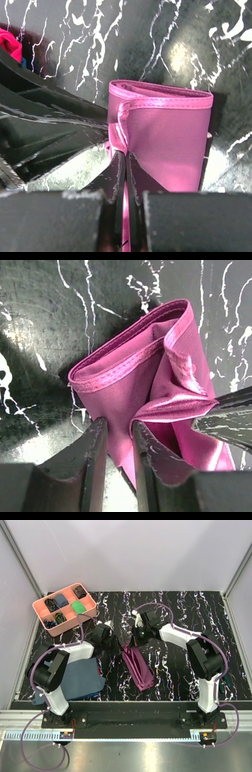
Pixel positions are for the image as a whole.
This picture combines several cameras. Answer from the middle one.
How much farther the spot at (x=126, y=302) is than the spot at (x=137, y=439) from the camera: 4.3 centimetres.
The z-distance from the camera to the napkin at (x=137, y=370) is 14.3 centimetres.
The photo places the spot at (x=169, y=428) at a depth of 15.9 centimetres.
